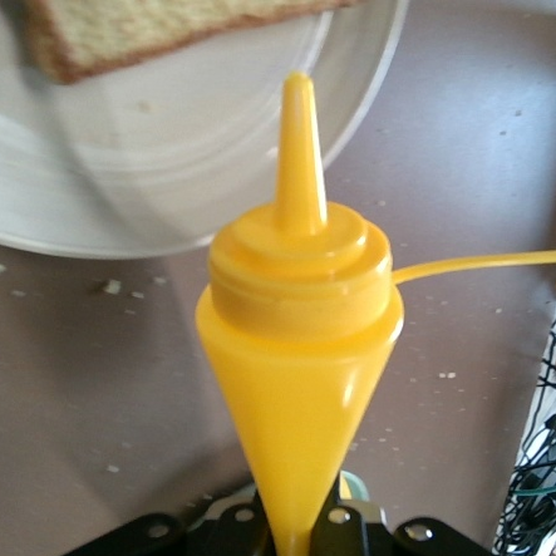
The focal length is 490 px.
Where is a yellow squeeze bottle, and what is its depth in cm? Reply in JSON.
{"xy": [300, 308], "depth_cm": 9.6}
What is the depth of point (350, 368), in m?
0.101
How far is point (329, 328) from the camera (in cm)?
9.9
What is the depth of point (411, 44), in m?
0.235
